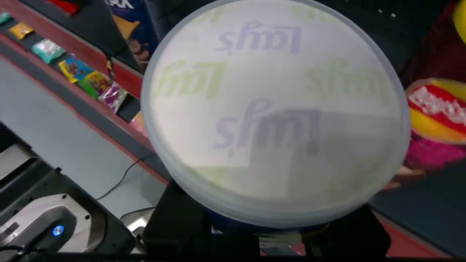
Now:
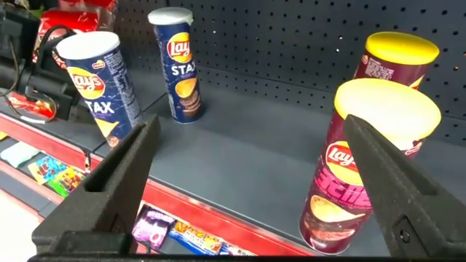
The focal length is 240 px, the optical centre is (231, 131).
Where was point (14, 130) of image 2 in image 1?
[34, 22]
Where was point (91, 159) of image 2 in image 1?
[113, 64]
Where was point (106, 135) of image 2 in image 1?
[126, 37]
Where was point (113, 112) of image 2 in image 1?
[132, 8]
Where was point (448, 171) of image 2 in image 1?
out of view
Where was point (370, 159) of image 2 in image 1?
on the gripper
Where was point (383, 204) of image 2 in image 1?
on the gripper
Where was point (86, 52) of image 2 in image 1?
out of view
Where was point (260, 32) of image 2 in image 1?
out of view
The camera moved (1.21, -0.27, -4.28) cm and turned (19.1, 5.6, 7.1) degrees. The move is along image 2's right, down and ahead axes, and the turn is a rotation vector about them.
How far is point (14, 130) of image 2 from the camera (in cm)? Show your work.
Match in image 1: (34, 22)
Lens distortion: small
Without the rotation = (34, 22) rotated by (-19.1, -5.6, -7.1) degrees = (1, 129)
Parallax in x = 1 - 14 = -13 px
Pixels from centre = 1 - 231 = -230 px
Depth = (focal length · move right - pixels from centre · move ahead) / parallax = (240 · 1.21 - (-230) · (-4.28)) / (-13) = (290.4 - 984.4) / (-13) = -694 / (-13) = 53.4 cm
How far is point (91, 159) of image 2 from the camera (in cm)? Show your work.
Match in image 1: (113, 64)
Lens distortion: small
Without the rotation = (113, 64) rotated by (-19.1, -5.6, -7.1) degrees = (83, 161)
Parallax in x = 83 - 91 = -8 px, too small to triangulate
Depth by eye ≈ 43.7 cm
